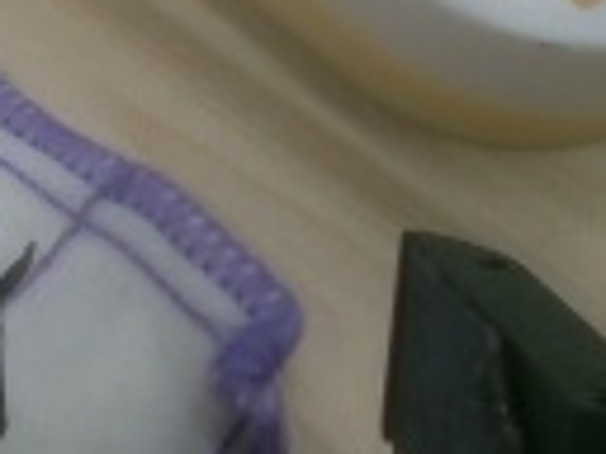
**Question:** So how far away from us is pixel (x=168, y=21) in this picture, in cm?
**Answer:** 16.1 centimeters

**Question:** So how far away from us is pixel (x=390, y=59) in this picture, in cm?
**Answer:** 15.1 centimeters

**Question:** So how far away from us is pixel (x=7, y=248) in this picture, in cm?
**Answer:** 14.0 centimeters

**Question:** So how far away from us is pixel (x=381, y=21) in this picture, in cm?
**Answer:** 14.7 centimeters

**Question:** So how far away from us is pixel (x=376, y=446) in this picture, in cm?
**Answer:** 13.7 centimeters

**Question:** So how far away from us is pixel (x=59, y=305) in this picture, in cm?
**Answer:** 13.8 centimeters

